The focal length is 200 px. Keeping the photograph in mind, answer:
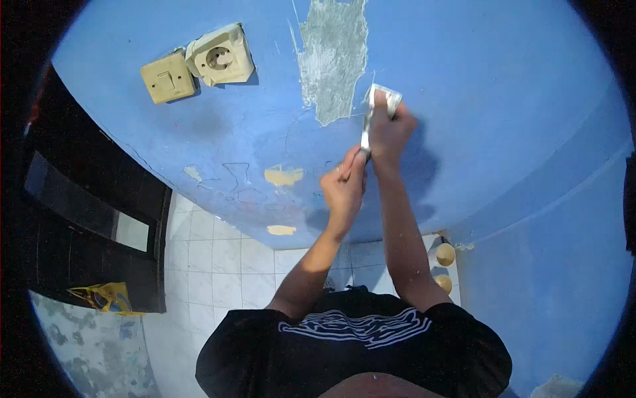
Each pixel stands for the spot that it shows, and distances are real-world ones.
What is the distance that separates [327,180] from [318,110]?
124 millimetres

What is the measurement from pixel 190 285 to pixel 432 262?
2230mm

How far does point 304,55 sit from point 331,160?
0.28 meters

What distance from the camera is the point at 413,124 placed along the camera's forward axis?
278 millimetres

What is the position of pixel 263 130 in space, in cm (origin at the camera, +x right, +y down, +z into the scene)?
(-12.4, -14.0, 35.9)

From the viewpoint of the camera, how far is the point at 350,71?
0.835ft

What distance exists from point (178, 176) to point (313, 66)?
1.554 ft

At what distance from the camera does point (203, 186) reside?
1.725 ft

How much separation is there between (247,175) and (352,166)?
1.000 ft

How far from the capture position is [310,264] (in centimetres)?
38.1

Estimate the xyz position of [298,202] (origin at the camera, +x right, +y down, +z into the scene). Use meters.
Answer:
(-0.104, -0.005, 0.714)

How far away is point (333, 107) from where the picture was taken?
32.4cm

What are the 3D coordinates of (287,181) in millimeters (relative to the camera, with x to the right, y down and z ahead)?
(-114, -61, 564)

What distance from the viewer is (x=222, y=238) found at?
1712 millimetres

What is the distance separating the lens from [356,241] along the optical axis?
4.952 ft

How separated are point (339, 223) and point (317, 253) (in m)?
0.07

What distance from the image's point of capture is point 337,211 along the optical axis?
34.5 cm

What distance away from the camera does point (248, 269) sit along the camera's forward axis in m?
1.59
